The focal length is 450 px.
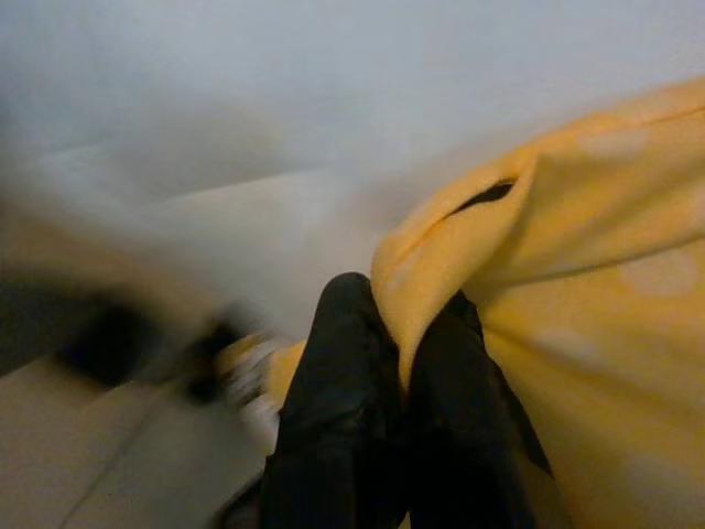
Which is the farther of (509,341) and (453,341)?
(509,341)

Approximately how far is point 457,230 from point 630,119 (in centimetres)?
3.6

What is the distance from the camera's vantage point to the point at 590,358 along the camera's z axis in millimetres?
83

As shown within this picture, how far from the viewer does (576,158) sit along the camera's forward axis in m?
0.073

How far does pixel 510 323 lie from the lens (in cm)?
8.7

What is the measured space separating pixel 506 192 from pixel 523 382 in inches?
1.53

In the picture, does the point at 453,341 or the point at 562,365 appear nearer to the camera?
the point at 453,341

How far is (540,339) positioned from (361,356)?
0.043m

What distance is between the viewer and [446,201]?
0.076m

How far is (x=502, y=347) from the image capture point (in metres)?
0.089

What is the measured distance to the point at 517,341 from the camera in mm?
87

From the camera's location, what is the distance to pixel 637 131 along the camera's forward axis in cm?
7.2

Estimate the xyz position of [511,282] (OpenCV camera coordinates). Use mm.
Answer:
(31, 4, 85)

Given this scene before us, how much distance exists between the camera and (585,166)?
7.3 centimetres

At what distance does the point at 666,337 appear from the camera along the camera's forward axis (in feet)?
0.257

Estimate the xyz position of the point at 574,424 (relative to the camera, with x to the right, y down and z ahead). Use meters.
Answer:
(0.042, 0.031, 0.084)

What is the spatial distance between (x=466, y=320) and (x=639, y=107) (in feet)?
0.158

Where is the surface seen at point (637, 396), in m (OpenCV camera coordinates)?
(0.052, 0.025, 0.081)
